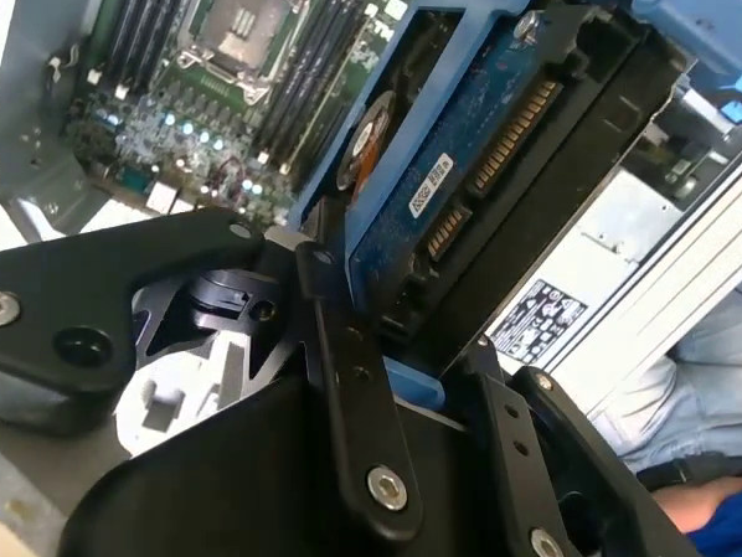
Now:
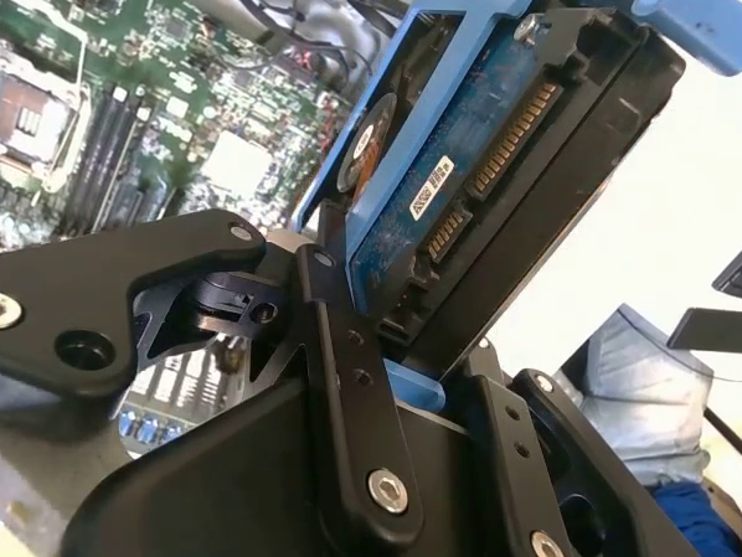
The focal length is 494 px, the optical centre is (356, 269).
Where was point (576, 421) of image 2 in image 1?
on the gripper
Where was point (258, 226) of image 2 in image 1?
hidden
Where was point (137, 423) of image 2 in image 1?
hidden
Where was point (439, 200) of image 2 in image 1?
moved
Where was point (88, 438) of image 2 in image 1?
on the gripper
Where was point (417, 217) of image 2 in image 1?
moved
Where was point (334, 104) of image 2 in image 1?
hidden
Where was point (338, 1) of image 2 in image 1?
out of view
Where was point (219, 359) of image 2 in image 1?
hidden
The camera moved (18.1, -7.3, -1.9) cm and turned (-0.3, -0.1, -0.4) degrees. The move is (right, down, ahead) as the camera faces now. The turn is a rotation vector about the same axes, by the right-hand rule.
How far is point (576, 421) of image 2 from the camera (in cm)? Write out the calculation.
In image 1: it moves with the camera, so can't triangulate
Depth by eye ≈ 11.3 cm
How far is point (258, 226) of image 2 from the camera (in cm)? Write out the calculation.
In image 1: hidden, so can't triangulate
Depth by eye ≈ 46.3 cm
